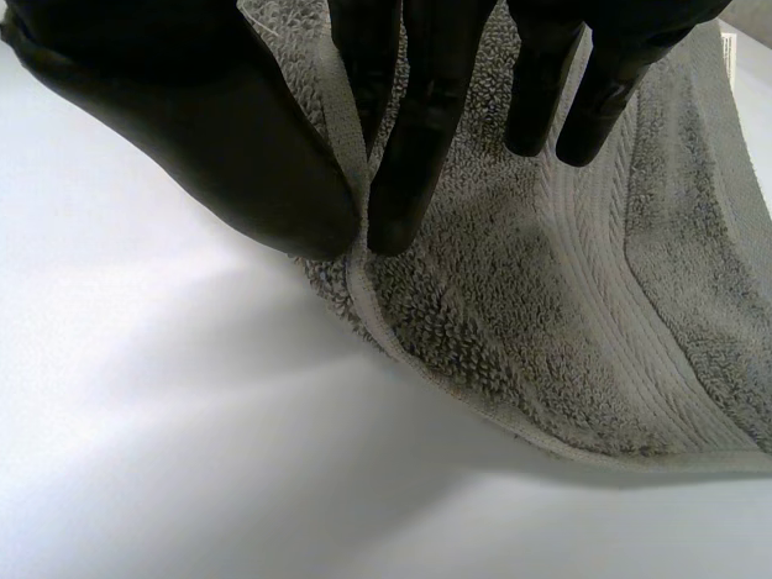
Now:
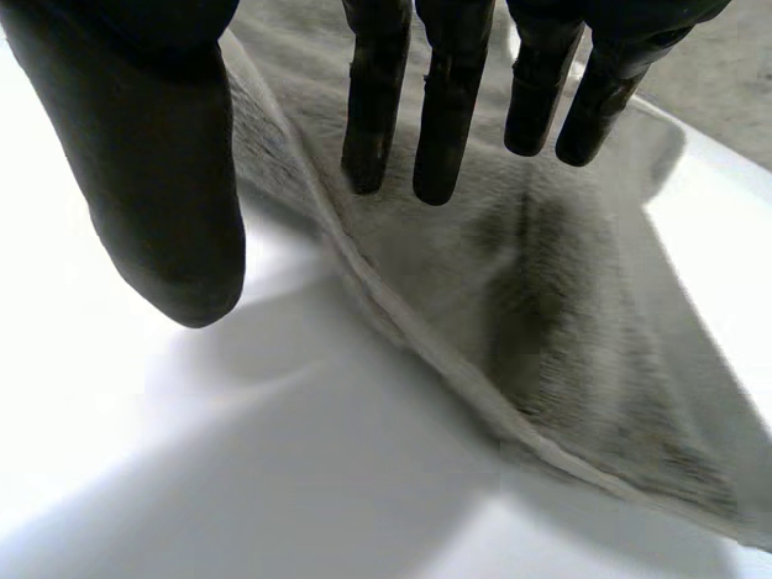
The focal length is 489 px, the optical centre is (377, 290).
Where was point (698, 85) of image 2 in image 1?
out of view
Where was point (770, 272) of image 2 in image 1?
out of view
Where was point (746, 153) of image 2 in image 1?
out of view
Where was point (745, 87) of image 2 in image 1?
out of view
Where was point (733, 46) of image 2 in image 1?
out of view
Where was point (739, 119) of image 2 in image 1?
out of view
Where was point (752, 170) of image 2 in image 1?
out of view
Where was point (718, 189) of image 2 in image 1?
out of view
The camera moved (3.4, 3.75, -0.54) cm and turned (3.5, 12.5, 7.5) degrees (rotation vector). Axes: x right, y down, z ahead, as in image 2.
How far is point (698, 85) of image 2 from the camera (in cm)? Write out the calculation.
Match in image 1: out of view, so can't triangulate
Depth by eye ~ 57.5 cm
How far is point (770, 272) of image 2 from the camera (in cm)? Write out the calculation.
Match in image 1: out of view, so can't triangulate
Depth by eye ~ 37.1 cm
